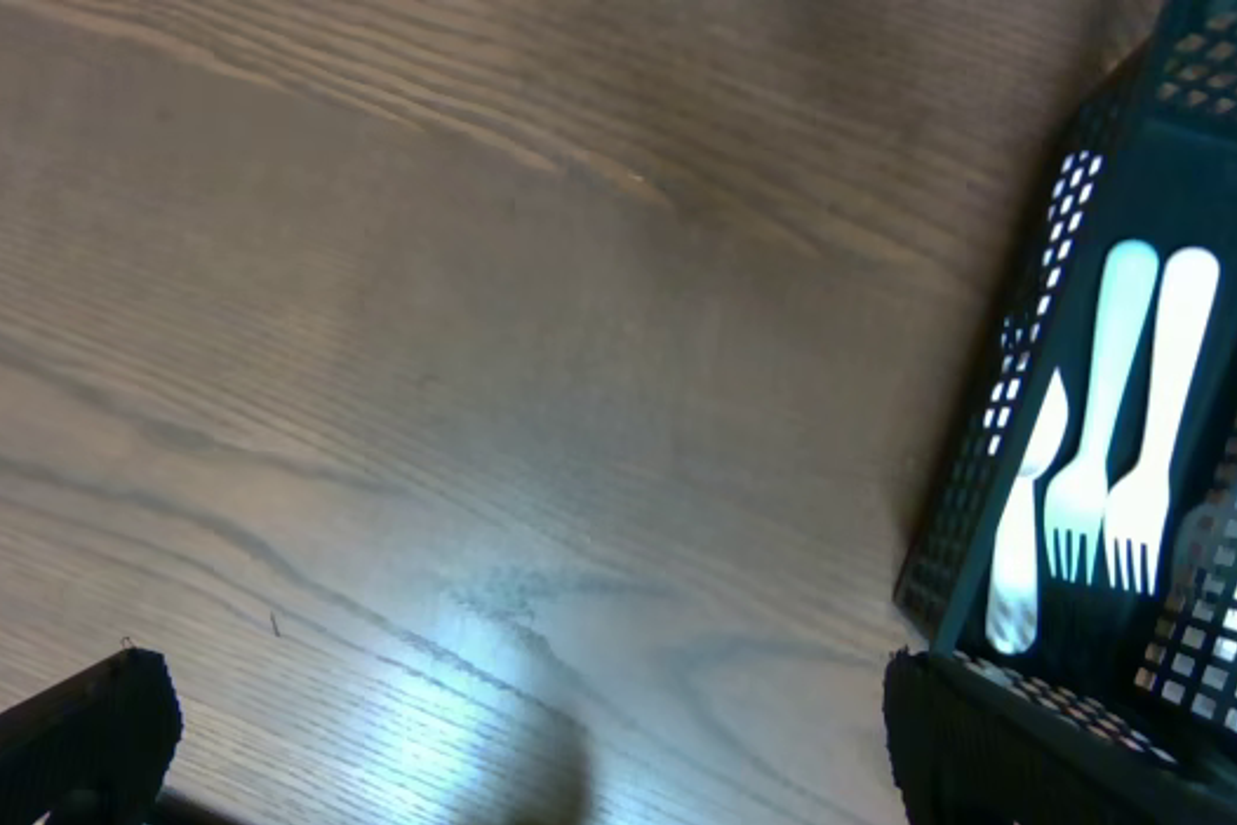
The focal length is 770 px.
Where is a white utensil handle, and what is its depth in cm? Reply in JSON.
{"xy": [1129, 278], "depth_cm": 35.1}
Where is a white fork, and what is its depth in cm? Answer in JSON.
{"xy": [1191, 271], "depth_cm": 34.9}
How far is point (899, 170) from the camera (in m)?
0.371
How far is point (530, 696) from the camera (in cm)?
39.2
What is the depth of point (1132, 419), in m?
0.351
